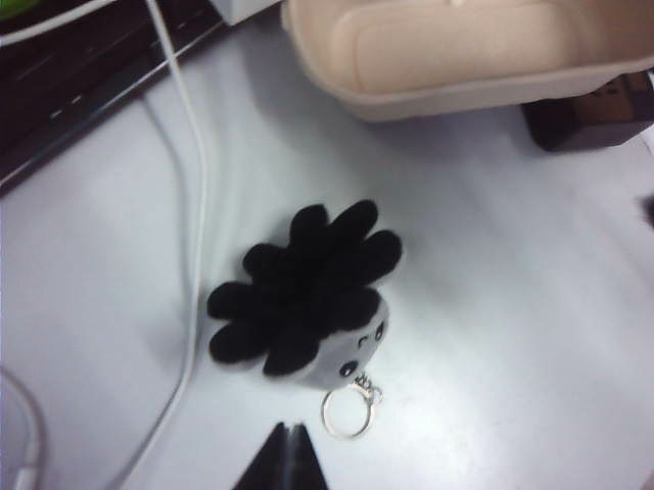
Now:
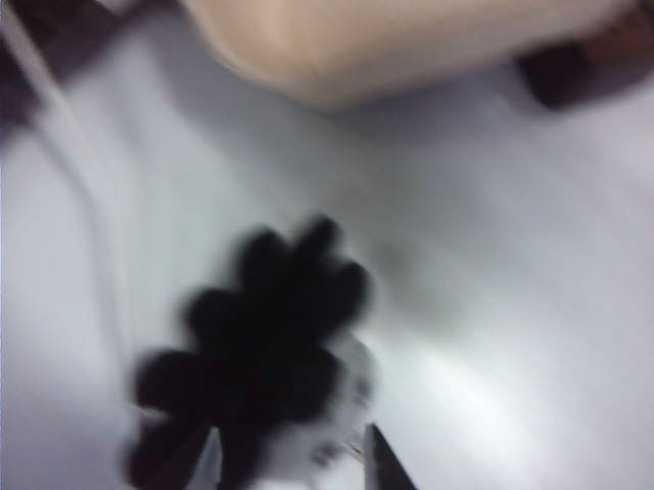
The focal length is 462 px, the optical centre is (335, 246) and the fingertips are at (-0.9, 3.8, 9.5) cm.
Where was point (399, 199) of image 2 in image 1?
[420, 201]
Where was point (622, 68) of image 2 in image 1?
[602, 126]
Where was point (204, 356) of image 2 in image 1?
[262, 288]
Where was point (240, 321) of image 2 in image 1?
[295, 267]
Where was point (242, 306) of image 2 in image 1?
[298, 258]
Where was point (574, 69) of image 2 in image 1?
[566, 120]
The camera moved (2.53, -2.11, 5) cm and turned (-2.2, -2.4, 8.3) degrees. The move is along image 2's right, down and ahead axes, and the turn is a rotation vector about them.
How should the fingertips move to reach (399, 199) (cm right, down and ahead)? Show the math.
In image 1: (420, 201)
Lens distortion: small
With the camera's turn undone = (420, 201) rotated by (2.2, 2.4, -8.3) degrees = (432, 169)
Parallax in x = 432 - 399 = 33 px
Pixels from centre = 432 - 335 = 97 px
Depth = (focal length * move right - pixels from centre * move ahead) / parallax = (462 * 2.53 - 97 * 5) / 33 = (1168.86 - 485) / 33 = 683.86 / 33 = 20.7 cm
Right of the camera = (x - centre x) * depth / focal length = (399 - 335) * 20.7 / 462 = 2.9 cm
Down from the camera = (y - centre y) * depth / focal length = (199 - 246) * 20.7 / 462 = -2.1 cm
From the fingertips = (right, down, depth) - fingertips = (2.9, -2.1, 20.7) - (-0.9, 3.8, 9.5) = (3.8, -5.9, 11.2) cm
Is that point where the fingertips would close? no
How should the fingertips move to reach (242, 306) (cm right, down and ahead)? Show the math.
In image 1: (298, 258)
Lens distortion: small
With the camera's turn undone = (298, 258) rotated by (2.2, 2.4, -8.3) degrees = (318, 244)
Parallax in x = 318 - 242 = 76 px
Pixels from centre = 318 - 335 = -17 px
Depth = (focal length * move right - pixels from centre * move ahead) / parallax = (462 * 2.53 - (-17) * 5) / 76 = (1168.86 - (-85)) / 76 = 1253.86 / 76 = 16.5 cm
Right of the camera = (x - centre x) * depth / focal length = (242 - 335) * 16.5 / 462 = -3.3 cm
Down from the camera = (y - centre y) * depth / focal length = (306 - 246) * 16.5 / 462 = 2.1 cm
From the fingertips = (right, down, depth) - fingertips = (-3.3, 2.1, 16.5) - (-0.9, 3.8, 9.5) = (-2.4, -1.7, 7.0) cm
Is that point where the fingertips would close? no
